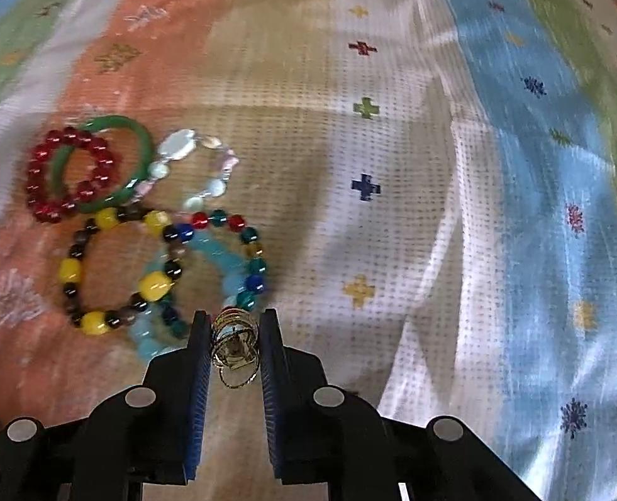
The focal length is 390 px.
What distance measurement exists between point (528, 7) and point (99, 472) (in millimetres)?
472

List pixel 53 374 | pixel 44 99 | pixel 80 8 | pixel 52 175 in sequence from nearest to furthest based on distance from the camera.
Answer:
pixel 53 374 < pixel 52 175 < pixel 44 99 < pixel 80 8

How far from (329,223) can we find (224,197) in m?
0.06

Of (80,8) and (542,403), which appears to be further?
(80,8)

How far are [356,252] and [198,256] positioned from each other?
79mm

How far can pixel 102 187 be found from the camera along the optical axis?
0.670 feet

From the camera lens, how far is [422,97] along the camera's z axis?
0.759 feet

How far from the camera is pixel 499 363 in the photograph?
0.17 meters

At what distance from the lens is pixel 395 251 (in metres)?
0.19

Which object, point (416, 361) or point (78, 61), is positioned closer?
point (416, 361)

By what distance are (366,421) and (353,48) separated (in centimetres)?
25.2

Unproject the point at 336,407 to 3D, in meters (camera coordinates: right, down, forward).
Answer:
(0.006, 0.032, 0.074)

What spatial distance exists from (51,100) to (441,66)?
29.8 centimetres

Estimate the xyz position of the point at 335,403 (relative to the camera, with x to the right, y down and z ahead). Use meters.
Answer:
(0.006, 0.031, 0.075)

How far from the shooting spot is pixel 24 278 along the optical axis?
18.1cm

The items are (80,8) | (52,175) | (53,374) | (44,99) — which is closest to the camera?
(53,374)

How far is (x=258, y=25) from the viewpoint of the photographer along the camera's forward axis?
26.2cm

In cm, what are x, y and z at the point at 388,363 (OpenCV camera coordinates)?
(3.8, 5.1, 17.1)

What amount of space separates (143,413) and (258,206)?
148mm

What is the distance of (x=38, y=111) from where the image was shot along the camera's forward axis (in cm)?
23.2

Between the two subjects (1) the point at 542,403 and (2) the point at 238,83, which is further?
(2) the point at 238,83

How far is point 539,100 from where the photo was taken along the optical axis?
238 mm

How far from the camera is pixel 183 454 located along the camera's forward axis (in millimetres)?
61
